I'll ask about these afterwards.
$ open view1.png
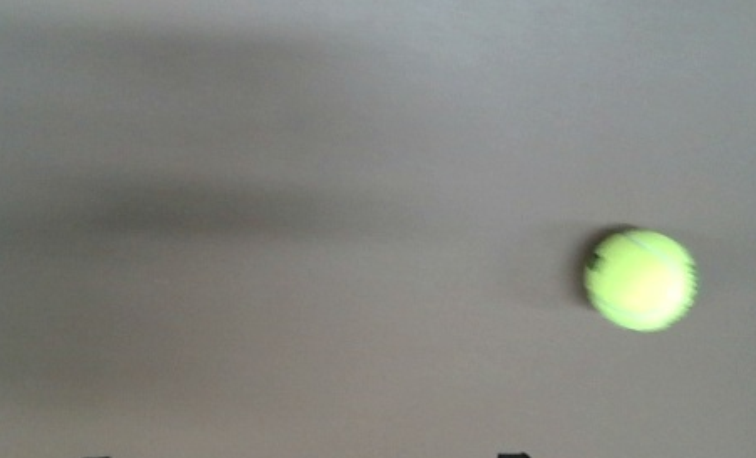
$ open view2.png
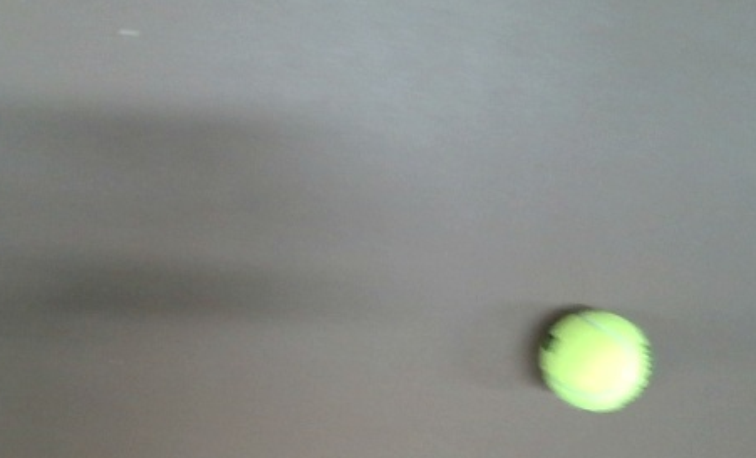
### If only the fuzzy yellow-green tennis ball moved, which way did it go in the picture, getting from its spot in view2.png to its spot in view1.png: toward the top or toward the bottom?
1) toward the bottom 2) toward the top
2

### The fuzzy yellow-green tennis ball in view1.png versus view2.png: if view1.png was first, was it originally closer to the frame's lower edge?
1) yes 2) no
2

